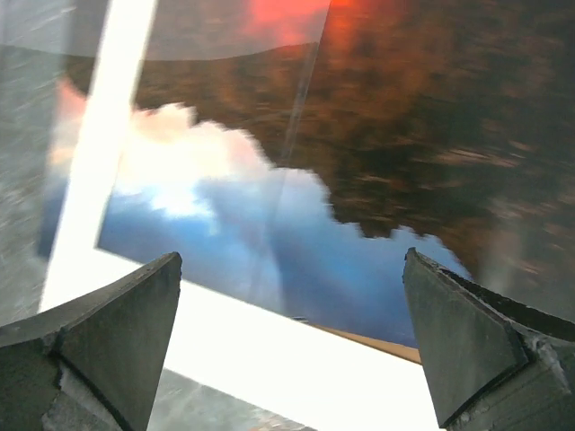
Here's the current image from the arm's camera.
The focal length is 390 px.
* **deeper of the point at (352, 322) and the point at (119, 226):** point at (119, 226)
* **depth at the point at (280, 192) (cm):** 20.0
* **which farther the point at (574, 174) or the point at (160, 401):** point at (160, 401)
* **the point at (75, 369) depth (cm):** 7.8
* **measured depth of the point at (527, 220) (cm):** 17.2
